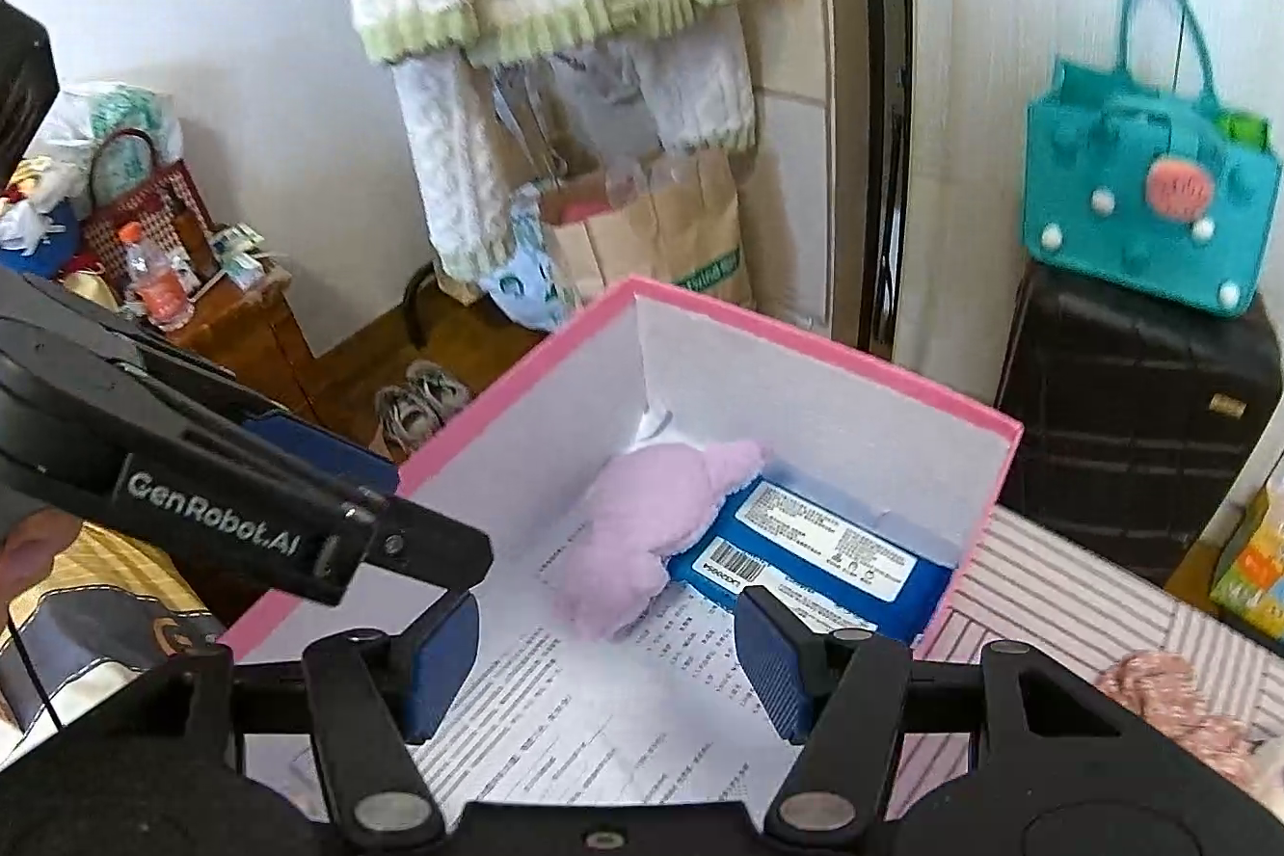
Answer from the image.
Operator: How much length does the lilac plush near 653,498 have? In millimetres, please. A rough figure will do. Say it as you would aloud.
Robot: one hundred one millimetres
